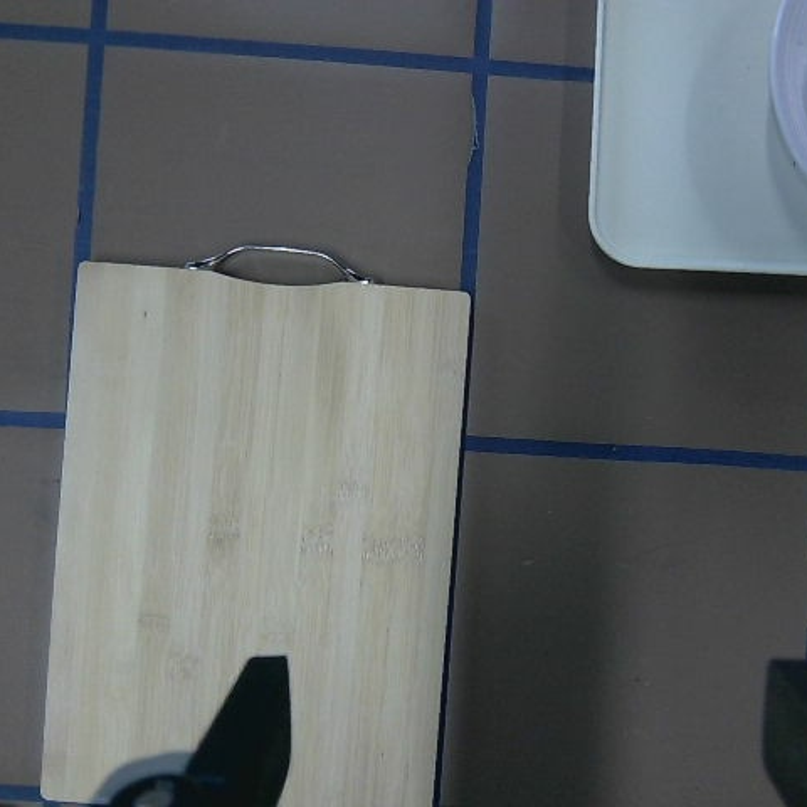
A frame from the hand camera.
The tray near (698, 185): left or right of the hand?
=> right
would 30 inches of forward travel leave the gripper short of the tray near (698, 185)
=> no
